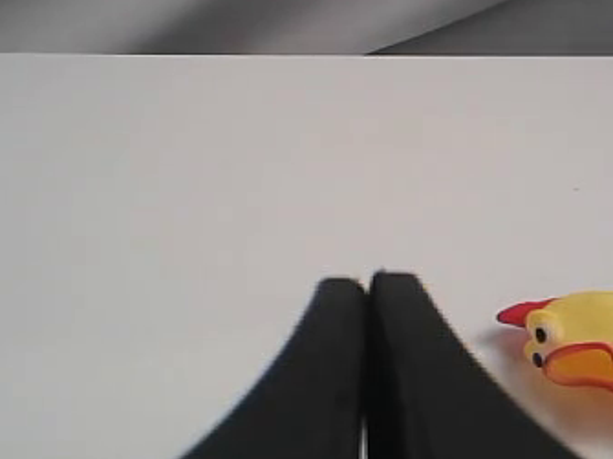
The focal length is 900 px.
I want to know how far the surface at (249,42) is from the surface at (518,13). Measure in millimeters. 251 mm.
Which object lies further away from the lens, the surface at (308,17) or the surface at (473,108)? The surface at (308,17).
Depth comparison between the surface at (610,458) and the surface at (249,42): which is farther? The surface at (249,42).
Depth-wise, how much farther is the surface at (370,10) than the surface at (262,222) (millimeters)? 321 mm.
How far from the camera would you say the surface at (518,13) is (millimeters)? 811 mm.
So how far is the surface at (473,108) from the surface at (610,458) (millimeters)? 291 mm.
